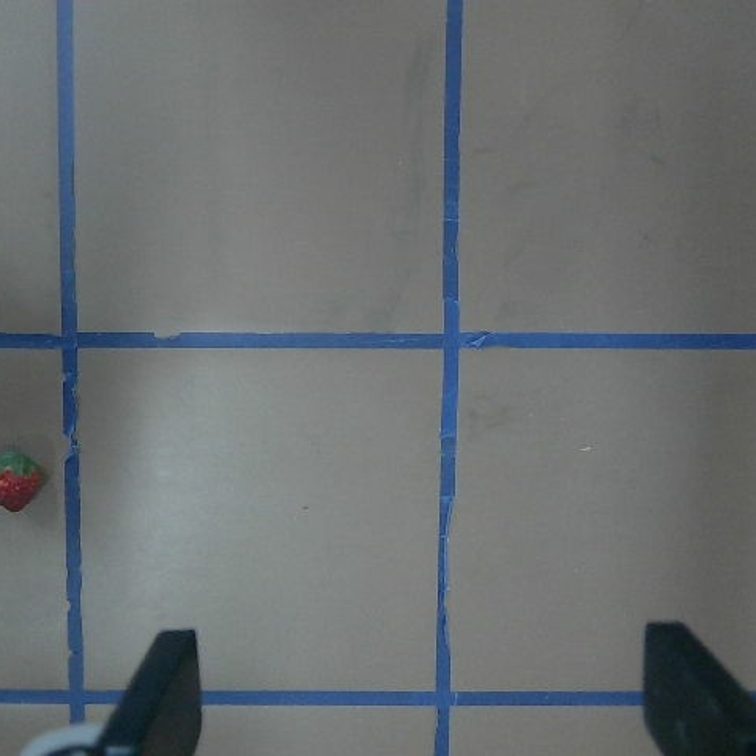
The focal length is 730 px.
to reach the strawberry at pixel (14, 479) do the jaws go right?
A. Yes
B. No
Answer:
B. No
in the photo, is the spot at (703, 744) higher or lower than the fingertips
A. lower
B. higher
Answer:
A. lower
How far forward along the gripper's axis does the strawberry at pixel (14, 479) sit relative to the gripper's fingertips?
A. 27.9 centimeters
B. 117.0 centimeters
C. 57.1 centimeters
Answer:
A. 27.9 centimeters
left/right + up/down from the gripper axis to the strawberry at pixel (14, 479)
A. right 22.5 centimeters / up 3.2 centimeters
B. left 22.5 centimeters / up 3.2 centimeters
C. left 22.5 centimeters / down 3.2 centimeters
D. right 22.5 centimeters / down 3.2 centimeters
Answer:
C. left 22.5 centimeters / down 3.2 centimeters
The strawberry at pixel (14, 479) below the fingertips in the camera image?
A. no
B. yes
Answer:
A. no
